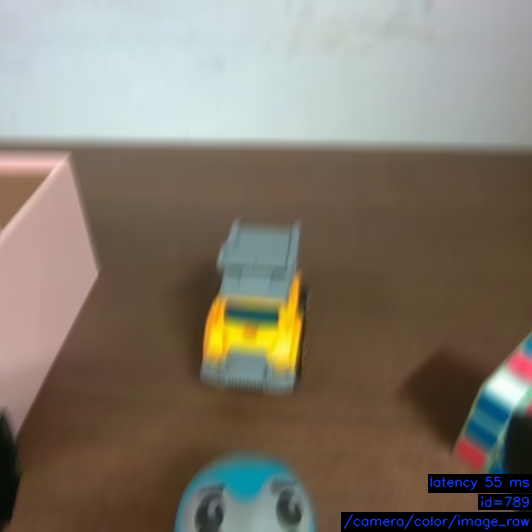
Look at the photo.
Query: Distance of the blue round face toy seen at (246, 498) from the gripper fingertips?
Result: Approximately 4.2 inches.
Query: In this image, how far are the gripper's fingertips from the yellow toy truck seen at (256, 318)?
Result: Approximately 7.1 inches.
